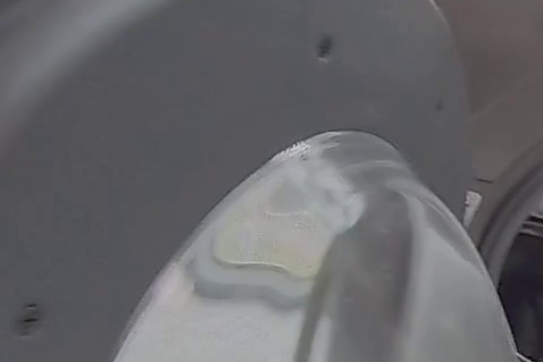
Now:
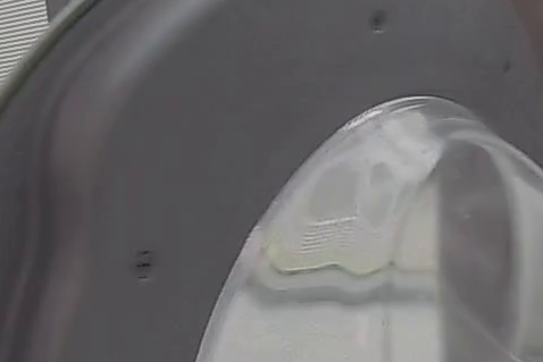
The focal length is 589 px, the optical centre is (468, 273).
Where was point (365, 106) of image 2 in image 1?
[297, 137]
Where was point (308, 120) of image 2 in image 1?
[237, 151]
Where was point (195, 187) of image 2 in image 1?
[102, 223]
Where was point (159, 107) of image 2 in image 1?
[74, 124]
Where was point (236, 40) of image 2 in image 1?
[177, 51]
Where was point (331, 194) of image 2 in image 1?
[248, 235]
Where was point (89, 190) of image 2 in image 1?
out of view
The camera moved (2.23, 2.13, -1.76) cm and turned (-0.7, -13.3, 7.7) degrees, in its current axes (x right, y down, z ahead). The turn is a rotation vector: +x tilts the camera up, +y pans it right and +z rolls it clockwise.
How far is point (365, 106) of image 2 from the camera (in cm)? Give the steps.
In image 1: (297, 137)
Lens distortion: too large to triangulate
Depth ≈ 22.6 cm
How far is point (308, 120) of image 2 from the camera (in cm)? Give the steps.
In image 1: (237, 151)
Lens distortion: too large to triangulate
Depth ≈ 19.8 cm
